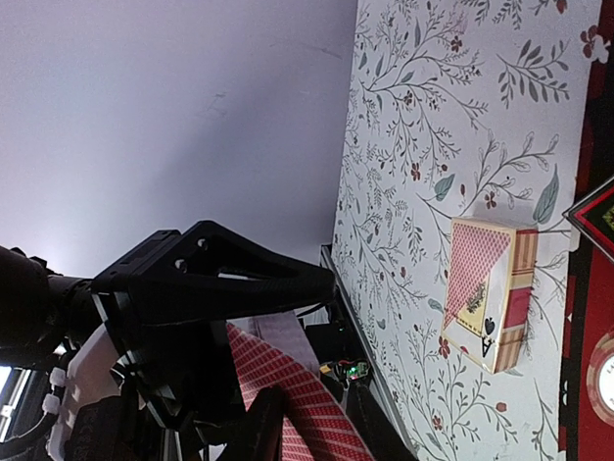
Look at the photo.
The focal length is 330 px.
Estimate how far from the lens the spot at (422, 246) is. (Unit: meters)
0.299 meters from the camera.
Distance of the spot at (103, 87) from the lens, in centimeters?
The depth is 45.7 centimeters.
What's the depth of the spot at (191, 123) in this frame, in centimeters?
Estimated at 52.3 centimeters.
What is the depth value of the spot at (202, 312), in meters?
About 0.122 meters from the camera.
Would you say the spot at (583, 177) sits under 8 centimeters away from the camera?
Nope
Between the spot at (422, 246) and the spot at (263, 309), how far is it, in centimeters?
Just about 21.4 centimeters.
